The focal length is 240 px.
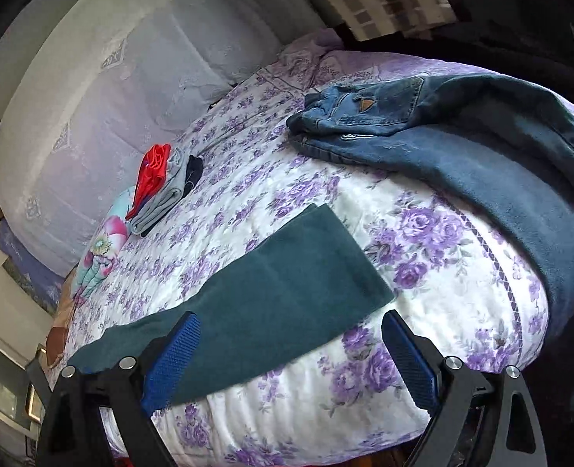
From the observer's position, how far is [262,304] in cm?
16.8

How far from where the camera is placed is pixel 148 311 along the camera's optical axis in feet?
0.98

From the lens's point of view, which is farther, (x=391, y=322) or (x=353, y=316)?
(x=353, y=316)

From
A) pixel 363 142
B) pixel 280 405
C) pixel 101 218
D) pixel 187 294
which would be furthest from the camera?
pixel 101 218

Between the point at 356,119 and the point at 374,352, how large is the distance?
0.883ft

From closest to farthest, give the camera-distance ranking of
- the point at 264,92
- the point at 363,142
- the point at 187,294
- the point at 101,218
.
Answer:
the point at 363,142
the point at 187,294
the point at 264,92
the point at 101,218

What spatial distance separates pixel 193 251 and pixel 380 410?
318 millimetres

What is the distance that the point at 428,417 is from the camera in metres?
0.07

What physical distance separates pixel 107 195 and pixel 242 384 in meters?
1.15

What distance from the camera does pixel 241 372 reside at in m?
0.14

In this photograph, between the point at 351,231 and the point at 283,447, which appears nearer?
the point at 283,447

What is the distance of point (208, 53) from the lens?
63.3 centimetres

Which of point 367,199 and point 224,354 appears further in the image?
point 367,199

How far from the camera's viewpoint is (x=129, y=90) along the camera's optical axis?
66.4 cm

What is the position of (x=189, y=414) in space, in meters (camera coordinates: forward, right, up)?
(0.152, -0.087, -0.155)

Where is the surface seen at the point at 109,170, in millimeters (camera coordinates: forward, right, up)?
(829, -797, 294)

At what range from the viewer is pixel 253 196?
1.093 feet

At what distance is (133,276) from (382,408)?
0.56 metres

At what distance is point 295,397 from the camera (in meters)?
0.12

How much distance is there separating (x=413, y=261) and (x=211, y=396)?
175mm

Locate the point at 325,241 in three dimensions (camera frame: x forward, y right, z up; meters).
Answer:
(0.172, 0.028, -0.005)

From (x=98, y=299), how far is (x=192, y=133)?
63.8 cm

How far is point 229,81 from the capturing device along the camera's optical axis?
0.72m
